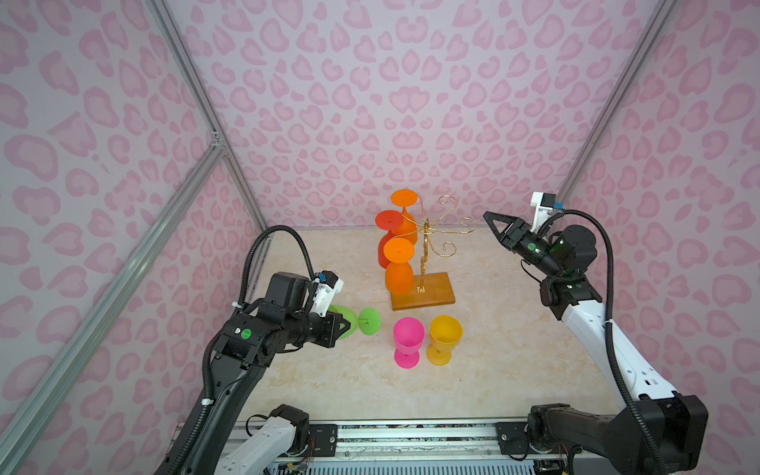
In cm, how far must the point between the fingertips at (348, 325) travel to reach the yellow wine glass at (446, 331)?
28.1
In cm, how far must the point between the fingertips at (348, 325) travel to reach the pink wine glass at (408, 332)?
21.0
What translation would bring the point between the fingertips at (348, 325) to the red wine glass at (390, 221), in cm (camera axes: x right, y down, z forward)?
9.5, -25.0, 10.0
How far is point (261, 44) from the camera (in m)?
0.774
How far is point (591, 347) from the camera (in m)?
0.500
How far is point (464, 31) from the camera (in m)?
0.764
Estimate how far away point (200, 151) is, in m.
0.875
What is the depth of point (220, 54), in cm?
78.4
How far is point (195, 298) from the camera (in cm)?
85.5
